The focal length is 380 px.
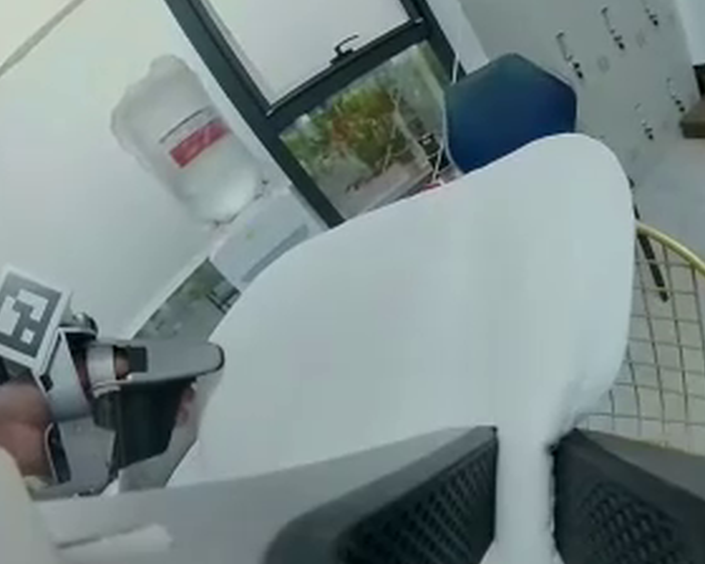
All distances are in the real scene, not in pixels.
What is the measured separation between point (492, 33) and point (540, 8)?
0.317 m

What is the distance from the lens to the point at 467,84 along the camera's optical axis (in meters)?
1.090

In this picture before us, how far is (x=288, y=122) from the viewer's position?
1.681 m

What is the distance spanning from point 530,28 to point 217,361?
144.5cm

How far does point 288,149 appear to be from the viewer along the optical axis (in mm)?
1713

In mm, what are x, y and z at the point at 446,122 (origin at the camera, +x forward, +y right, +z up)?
(1134, 271, 510)

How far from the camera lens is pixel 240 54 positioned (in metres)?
1.571

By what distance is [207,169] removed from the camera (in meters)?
1.129

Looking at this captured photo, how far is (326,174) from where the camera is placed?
1.833m

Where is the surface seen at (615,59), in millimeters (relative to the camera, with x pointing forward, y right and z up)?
(1109, 973, 920)

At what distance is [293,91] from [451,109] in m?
0.830

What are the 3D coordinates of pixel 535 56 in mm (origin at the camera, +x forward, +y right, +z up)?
(1186, 627, 875)

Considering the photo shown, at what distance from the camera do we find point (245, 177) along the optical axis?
1.206 m

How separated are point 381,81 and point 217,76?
0.736m

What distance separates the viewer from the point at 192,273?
1874 millimetres

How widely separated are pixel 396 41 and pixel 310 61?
0.411 meters

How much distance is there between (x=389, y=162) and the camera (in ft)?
6.242

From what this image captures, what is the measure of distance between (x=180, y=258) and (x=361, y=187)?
0.877 metres
